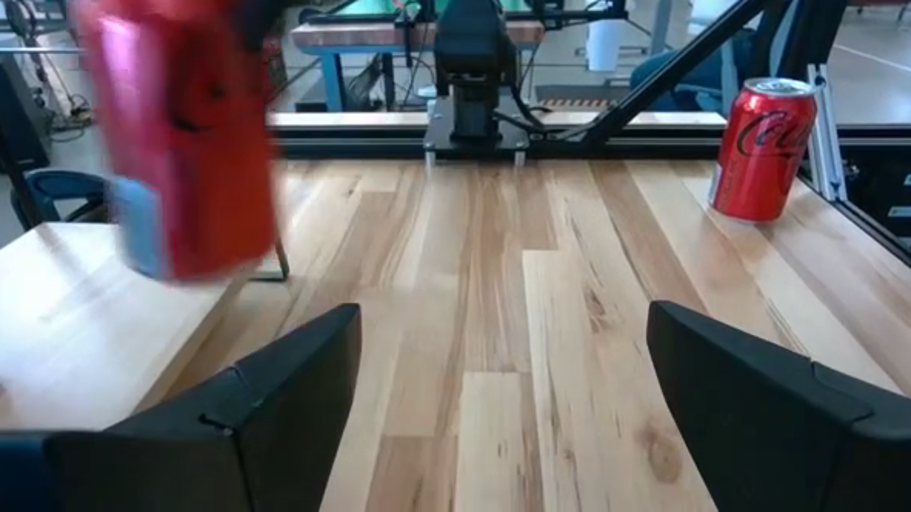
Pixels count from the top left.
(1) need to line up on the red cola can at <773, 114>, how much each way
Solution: Right: 0.249 m; up: 0.013 m.
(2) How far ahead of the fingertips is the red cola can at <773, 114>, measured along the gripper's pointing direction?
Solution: Around 0.332 m.
